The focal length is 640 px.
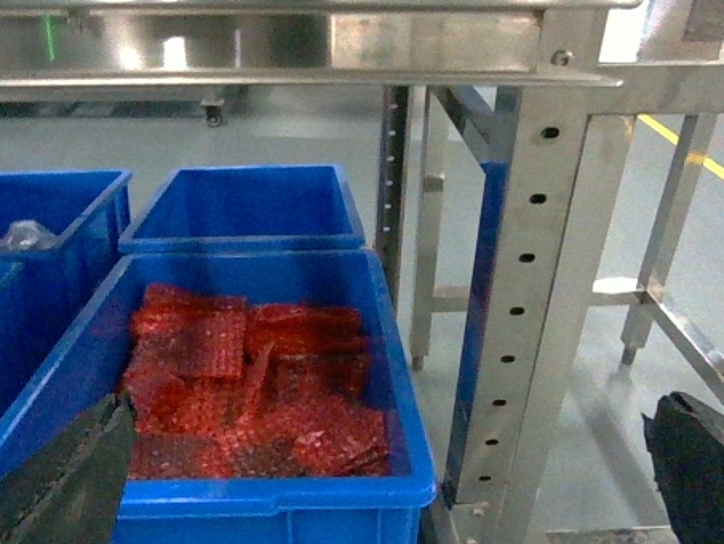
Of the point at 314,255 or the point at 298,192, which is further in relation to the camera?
the point at 298,192

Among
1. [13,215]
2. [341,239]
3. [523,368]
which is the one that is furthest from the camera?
[13,215]

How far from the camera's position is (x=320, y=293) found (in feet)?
2.991

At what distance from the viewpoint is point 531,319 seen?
519 mm

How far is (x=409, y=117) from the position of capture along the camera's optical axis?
3.546ft

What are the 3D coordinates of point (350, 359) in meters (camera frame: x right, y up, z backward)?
(-0.015, -0.109, -0.808)

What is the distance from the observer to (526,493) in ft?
2.237

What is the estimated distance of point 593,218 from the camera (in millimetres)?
488

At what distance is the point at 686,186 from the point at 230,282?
2.742 feet

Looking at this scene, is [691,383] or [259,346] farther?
[691,383]

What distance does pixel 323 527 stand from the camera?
0.473 meters

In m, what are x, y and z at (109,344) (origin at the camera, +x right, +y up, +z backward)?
(-0.297, -0.085, -0.742)

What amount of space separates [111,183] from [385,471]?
0.912 meters

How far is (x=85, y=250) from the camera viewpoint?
40.19 inches

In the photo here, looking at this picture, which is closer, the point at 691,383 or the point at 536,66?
the point at 536,66

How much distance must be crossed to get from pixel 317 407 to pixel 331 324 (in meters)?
0.184

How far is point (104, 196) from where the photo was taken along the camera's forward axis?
111.8 centimetres

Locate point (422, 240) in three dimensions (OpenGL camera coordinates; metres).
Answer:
(0.106, 0.056, -1.147)

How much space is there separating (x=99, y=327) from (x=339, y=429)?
0.307 m

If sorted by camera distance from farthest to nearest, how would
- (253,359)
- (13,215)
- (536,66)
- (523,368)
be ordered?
1. (13,215)
2. (253,359)
3. (523,368)
4. (536,66)

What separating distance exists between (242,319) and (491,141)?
0.451m

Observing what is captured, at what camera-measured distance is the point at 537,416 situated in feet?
2.026

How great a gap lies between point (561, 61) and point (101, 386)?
603 mm
